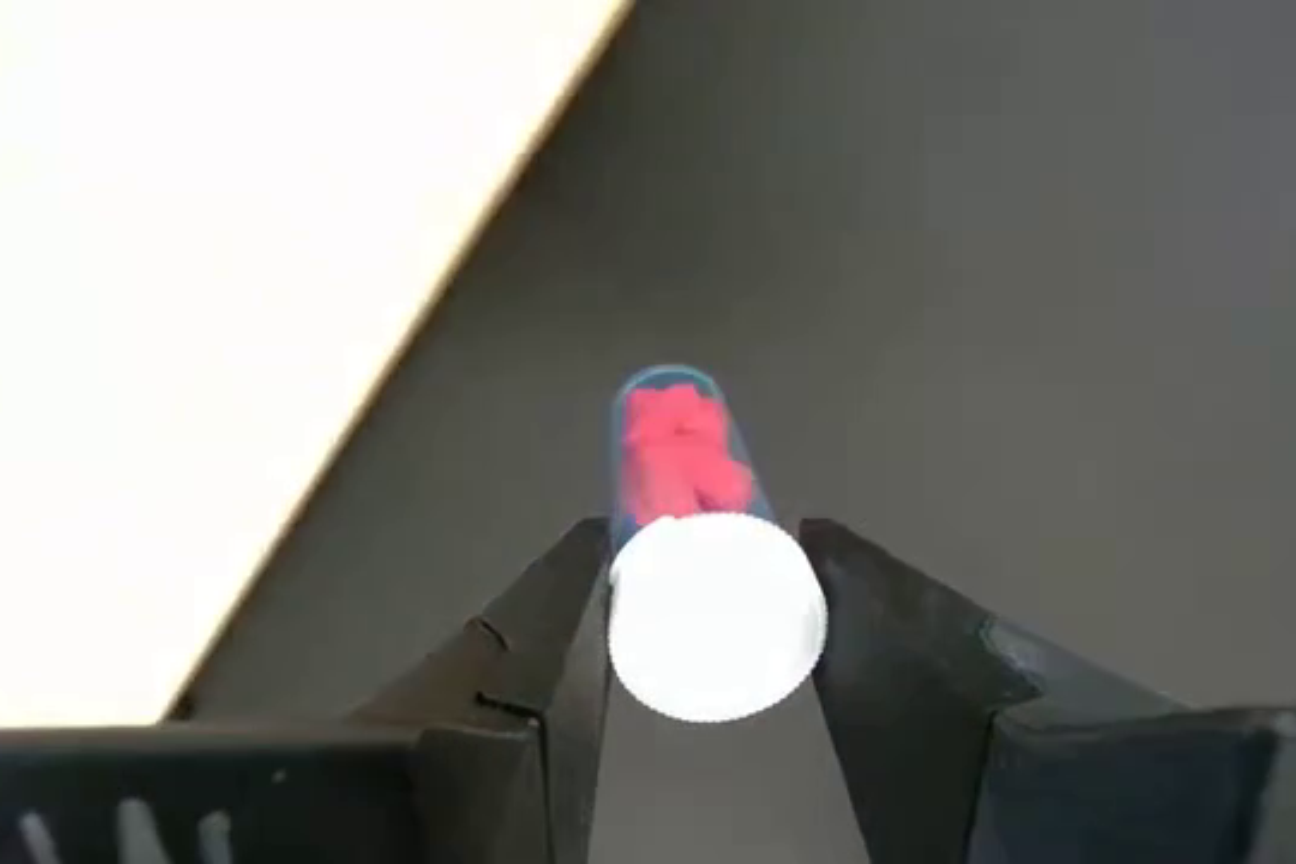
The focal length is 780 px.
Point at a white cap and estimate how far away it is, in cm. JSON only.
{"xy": [716, 625], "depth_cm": 8.7}
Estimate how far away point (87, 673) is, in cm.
18.3
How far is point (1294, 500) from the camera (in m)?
0.22
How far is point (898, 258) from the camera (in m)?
0.19
